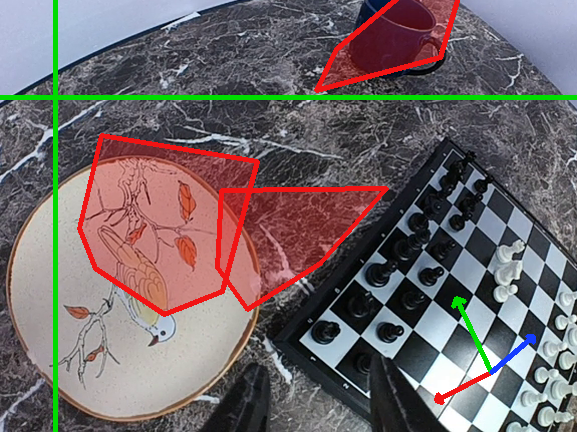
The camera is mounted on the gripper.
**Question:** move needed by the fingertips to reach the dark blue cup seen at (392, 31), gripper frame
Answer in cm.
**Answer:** 8 centimeters right, 11 centimeters up, 32 centimeters forward.

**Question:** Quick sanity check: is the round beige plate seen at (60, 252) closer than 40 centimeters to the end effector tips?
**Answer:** Yes.

